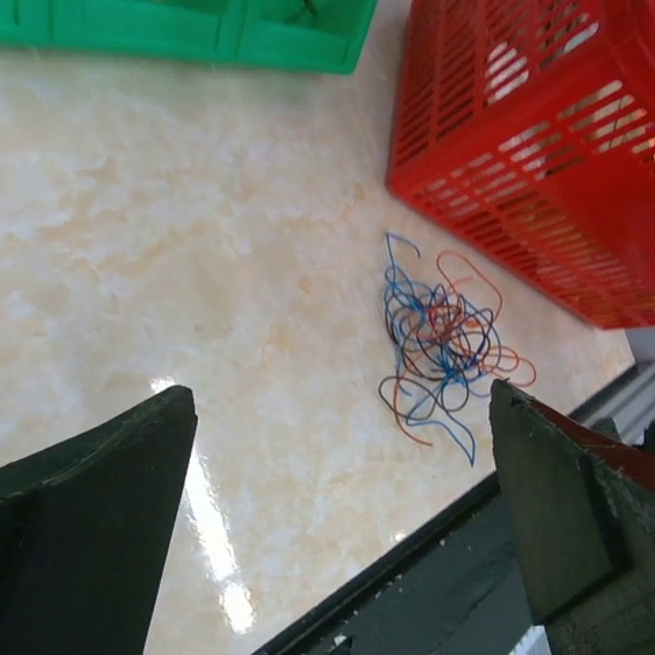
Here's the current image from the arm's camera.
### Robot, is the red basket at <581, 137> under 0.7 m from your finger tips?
yes

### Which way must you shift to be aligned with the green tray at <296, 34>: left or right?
Left, no doubt.

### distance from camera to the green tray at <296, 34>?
0.390 m or so.

